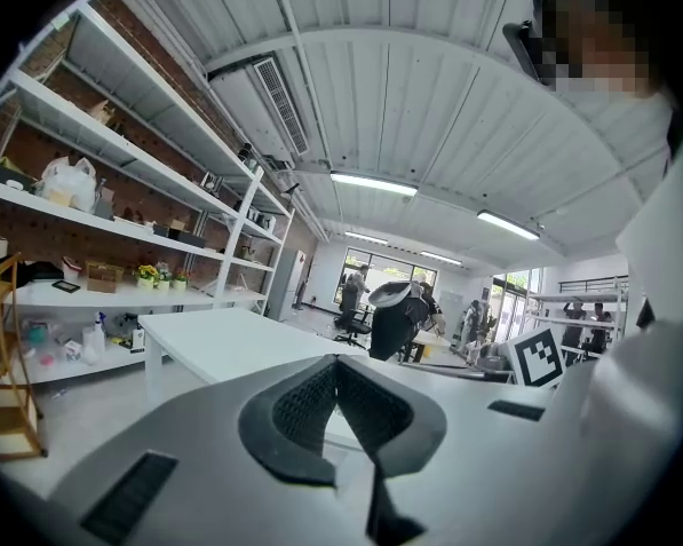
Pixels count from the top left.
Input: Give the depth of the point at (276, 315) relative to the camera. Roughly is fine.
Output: Depth: 323 centimetres.
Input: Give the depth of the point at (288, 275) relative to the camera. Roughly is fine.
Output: Depth: 330 centimetres.
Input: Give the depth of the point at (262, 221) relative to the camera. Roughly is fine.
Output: Depth: 201 centimetres.
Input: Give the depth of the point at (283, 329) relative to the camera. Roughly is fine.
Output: Depth: 83 centimetres.
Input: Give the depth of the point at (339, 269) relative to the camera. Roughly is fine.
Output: Depth: 555 centimetres.
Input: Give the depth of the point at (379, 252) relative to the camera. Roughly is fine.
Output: Depth: 532 centimetres.
